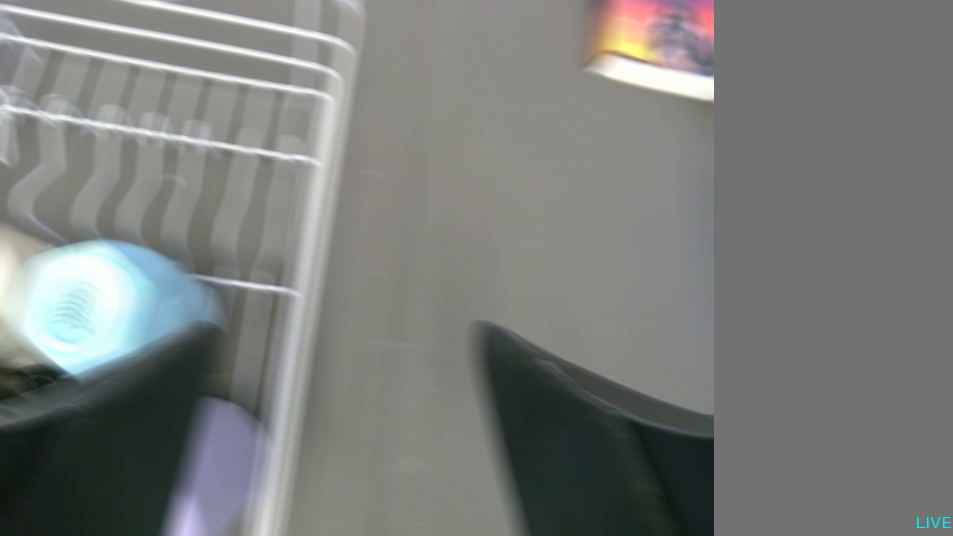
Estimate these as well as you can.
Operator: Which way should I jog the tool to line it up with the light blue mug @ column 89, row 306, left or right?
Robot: The lateral correction needed for the light blue mug @ column 89, row 306 is to the left.
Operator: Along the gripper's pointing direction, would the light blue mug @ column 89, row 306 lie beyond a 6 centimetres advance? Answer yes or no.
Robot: No.
